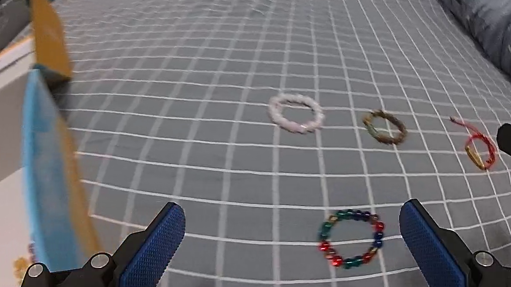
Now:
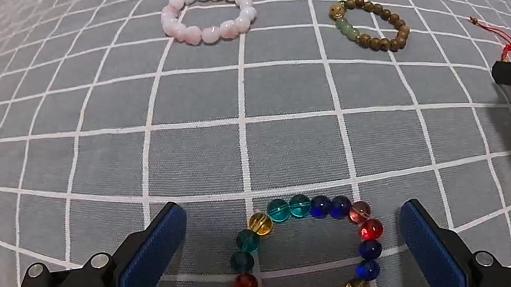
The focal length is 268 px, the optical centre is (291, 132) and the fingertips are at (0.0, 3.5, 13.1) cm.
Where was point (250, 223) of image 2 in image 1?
[329, 219]
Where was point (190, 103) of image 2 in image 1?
[296, 164]
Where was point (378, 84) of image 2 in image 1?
[386, 162]
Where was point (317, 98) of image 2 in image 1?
[356, 167]
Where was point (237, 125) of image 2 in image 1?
[319, 177]
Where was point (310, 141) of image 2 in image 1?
[353, 187]
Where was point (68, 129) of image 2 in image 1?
[218, 167]
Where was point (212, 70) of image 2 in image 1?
[304, 148]
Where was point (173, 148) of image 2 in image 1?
[289, 185]
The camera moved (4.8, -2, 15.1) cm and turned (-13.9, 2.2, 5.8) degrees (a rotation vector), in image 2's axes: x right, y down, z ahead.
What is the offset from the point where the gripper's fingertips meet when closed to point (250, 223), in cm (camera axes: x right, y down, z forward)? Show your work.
In image 1: (329, 219)
Lens distortion: small
Corrected for the turn = (329, 219) rotated by (13.9, -2.2, -5.8) degrees = (322, 147)
Shift in y = 147 − 223 = -76 px
Pixels from centre = 147 − 132 = 15 px
Depth = (focal length × move down − pixels from centre × move ahead) / shift = (268 × (-2) − 15 × 15.1) / (-76) = (-536 − 226.5) / (-76) = -762.5 / (-76) = 10.0 cm
Right of the camera ≈ -1.6 cm
Down from the camera ≈ 3.6 cm
Offset = (right, down, depth) − fingertips = (-1.6, 3.6, 10.0) − (0.0, 3.5, 13.1) = (-1.6, 0.1, -3.1) cm
Between the fingers? maybe
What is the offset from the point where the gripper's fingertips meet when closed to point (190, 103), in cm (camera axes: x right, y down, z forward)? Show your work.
In image 1: (296, 164)
Lens distortion: small
Corrected for the turn = (296, 164) rotated by (13.9, -2.2, -5.8) degrees = (286, 99)
Shift in x = 286 − 190 = 96 px
Pixels from centre = 286 − 291 = -5 px
Depth = (focal length × move right − pixels from centre × move ahead) / shift = (268 × 4.8 − (-5) × 15.1) / 96 = (1286.4 − (-75.5)) / 96 = 1361.9 / 96 = 14.2 cm
Right of the camera ≈ -5.7 cm
Down from the camera ≈ -1.6 cm
Offset = (right, down, depth) − fingertips = (-5.7, -1.6, 14.2) − (0.0, 3.5, 13.1) = (-5.7, -5.1, 1.1) cm
Between the fingers? no
